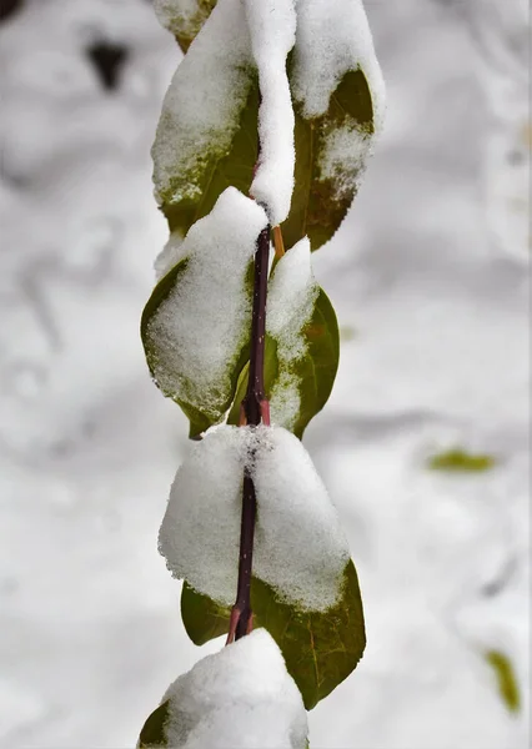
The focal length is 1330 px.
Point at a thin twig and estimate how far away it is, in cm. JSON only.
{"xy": [254, 417], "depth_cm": 27.1}
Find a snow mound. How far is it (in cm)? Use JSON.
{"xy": [279, 529], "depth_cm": 26.8}
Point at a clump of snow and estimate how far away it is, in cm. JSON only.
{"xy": [207, 305], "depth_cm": 26.8}
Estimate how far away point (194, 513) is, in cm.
27.2
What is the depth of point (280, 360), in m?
0.287
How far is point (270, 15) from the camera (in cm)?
28.0
